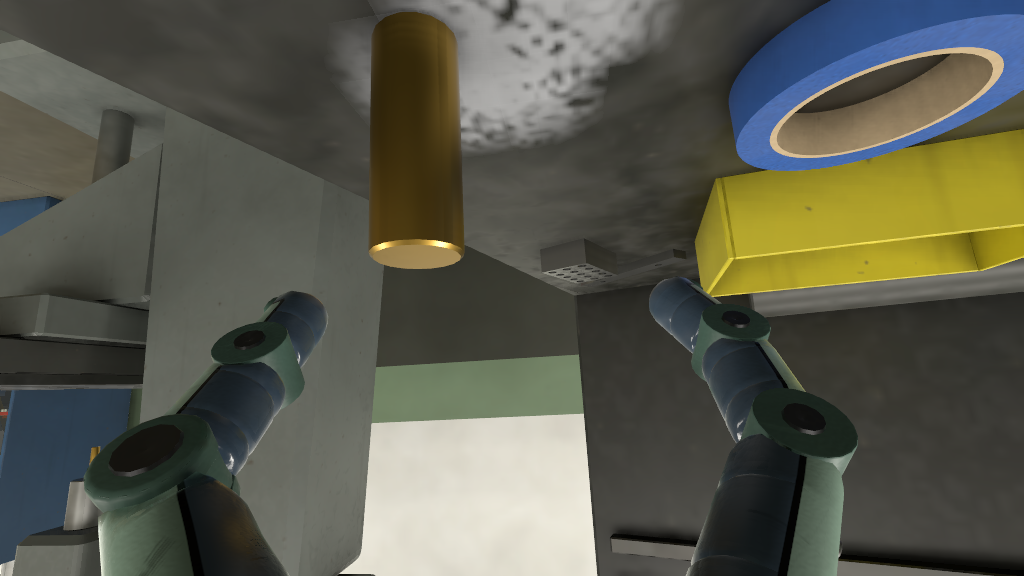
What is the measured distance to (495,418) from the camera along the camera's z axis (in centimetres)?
230.4

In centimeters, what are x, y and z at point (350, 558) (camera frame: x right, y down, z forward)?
(-41.5, 69.5, 116.7)

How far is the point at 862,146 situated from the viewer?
0.238 metres

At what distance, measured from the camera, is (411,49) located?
0.163m

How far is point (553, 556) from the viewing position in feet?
7.010

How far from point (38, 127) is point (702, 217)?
2.443 meters

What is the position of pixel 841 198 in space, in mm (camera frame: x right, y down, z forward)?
(216, -59, 298)

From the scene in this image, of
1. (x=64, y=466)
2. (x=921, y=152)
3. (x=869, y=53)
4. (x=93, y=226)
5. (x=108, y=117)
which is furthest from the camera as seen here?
(x=64, y=466)

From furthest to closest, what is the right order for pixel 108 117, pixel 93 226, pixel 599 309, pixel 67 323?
1. pixel 108 117
2. pixel 93 226
3. pixel 67 323
4. pixel 599 309

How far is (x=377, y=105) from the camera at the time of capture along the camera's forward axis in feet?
0.535

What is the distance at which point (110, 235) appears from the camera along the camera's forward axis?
1.193 metres

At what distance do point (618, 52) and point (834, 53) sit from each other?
80mm

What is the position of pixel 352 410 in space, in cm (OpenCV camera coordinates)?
(-41.6, 31.9, 118.4)

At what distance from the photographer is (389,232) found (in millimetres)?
150

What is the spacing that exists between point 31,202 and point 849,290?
3.344m

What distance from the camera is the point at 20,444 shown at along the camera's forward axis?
2084mm

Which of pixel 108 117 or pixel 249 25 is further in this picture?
pixel 108 117

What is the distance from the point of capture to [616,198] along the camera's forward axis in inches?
13.80

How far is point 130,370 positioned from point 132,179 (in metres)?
0.513

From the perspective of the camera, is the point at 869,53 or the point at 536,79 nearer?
the point at 869,53

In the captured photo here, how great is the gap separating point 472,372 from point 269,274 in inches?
56.05

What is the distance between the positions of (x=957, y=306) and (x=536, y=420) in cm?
190.2

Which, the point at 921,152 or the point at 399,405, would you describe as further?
the point at 399,405
